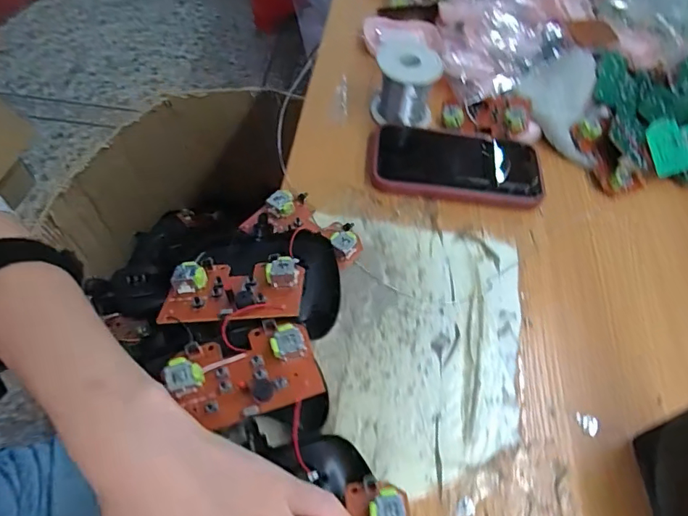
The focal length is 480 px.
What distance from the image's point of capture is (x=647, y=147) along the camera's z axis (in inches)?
18.47

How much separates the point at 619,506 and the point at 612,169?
31.8 centimetres

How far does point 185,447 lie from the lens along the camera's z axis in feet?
0.813

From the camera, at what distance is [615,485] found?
307 mm

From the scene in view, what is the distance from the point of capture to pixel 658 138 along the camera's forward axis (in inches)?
18.18

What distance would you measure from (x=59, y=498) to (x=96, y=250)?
21.10 inches

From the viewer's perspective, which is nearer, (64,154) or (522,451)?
(522,451)

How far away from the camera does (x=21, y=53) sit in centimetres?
162.7

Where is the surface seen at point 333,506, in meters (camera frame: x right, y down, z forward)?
(-0.004, 0.130, 0.252)

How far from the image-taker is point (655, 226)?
437 mm

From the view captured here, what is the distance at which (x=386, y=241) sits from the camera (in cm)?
41.1

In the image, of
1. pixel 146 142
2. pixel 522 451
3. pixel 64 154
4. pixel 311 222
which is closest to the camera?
pixel 522 451

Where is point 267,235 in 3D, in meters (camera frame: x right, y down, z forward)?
(-0.057, -0.017, 0.389)

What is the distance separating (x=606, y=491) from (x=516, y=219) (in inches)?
9.28

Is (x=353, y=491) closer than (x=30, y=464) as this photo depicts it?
Yes

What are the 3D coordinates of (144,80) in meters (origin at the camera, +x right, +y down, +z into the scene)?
(-0.599, -0.547, 1.618)

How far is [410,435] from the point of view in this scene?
0.323 metres

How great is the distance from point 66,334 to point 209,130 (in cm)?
65.6

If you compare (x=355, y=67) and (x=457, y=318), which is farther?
(x=355, y=67)

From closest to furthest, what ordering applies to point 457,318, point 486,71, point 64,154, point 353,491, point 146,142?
point 353,491, point 457,318, point 486,71, point 146,142, point 64,154

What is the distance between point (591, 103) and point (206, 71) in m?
1.459

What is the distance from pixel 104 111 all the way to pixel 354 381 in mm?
1471

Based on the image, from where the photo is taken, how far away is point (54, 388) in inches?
10.37
